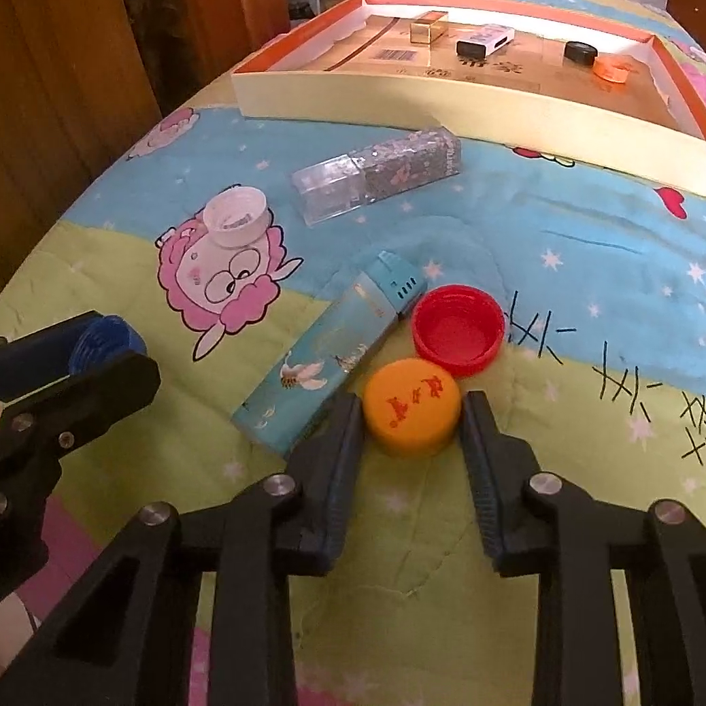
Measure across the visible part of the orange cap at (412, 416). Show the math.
Physical size ≈ 2.9 cm
Edge pixels: (412, 356), (412, 454)
Size in the image = 454 - 356 = 98 px
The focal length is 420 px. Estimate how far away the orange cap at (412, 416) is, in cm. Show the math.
Depth = focal length · physical size / size in the image = 420 · 2.9 / 98 = 12.4 cm
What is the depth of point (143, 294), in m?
0.158
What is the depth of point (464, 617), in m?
0.088
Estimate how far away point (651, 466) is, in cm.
11.1
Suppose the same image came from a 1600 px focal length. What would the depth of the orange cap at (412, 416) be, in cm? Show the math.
Depth = focal length · physical size / size in the image = 1600 · 2.9 / 98 = 47.3 cm
